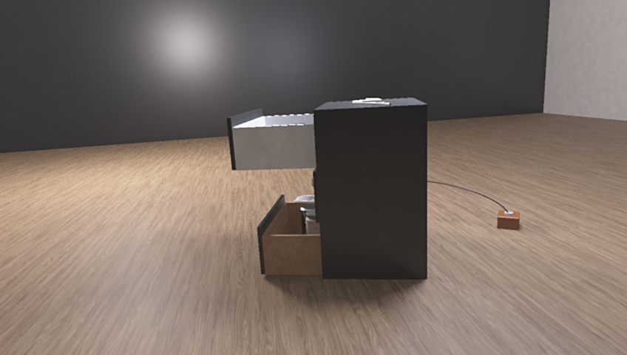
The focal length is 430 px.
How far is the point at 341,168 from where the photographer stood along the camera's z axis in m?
1.10

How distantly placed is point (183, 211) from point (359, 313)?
45.32 inches

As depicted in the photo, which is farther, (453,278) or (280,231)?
(280,231)

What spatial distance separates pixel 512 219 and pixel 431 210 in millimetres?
338

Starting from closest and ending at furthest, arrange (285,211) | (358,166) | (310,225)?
(358,166)
(310,225)
(285,211)

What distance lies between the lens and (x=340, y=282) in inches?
45.40

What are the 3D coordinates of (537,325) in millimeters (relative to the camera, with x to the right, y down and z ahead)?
(479, 317, 909)

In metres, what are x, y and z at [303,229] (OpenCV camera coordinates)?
(-0.034, 0.178, 1.450)

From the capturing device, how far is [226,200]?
2.05 metres

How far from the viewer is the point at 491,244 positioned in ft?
4.42

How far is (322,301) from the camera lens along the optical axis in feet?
3.48

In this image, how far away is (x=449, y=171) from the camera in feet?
7.84

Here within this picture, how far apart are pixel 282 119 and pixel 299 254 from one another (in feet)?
1.60

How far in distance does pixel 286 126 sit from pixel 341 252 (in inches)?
14.60

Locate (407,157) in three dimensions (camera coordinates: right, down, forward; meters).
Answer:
(0.238, -0.050, 1.075)

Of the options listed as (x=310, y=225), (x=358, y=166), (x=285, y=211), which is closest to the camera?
(x=358, y=166)

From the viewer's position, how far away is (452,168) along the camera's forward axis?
8.064 ft

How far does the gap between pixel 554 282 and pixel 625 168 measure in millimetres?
1528

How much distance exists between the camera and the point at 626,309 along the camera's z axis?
37.38 inches

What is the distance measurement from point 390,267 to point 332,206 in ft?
0.75

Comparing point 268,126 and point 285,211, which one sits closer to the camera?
point 268,126

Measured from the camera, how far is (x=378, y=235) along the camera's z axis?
1.13 meters
